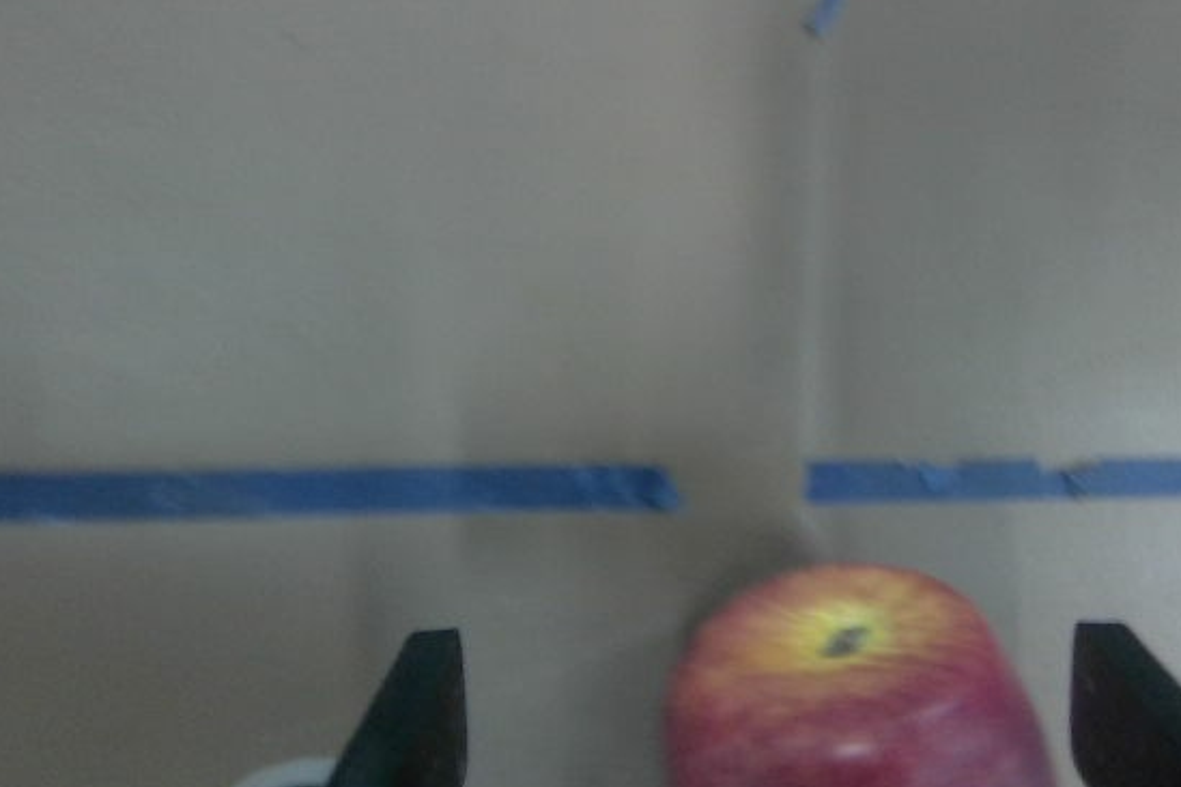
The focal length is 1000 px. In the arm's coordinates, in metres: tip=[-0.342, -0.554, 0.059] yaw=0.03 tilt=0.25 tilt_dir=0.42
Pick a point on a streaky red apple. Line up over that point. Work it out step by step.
Streaky red apple: pixel (842, 682)
Going straight down, the gripper lands at: (677, 546)
Error right in the picture ≈ 0.019 m
Error up in the picture ≈ -0.013 m
Picture right, in the arm's axes = (cos(yaw), sin(yaw)) = (cos(0.03), sin(0.03)) = (1.000, 0.030)
Picture up, in the arm's axes = (-sin(yaw), cos(yaw)) = (-0.030, 1.000)
Move = error right × picture right + error up × picture up = 0.019 × (1.000, 0.030) + (-0.013) × (-0.030, 1.000) = (0.019, -0.012) m
New position = tip + move = (-0.342, -0.554) + (0.019, -0.012) = (-0.323, -0.566) m
Distance to move = √(0.019² + (-0.012)²) = 0.022 m
Already lined up (within 0.02 m)? 0.022 ≥ 0.02, so no
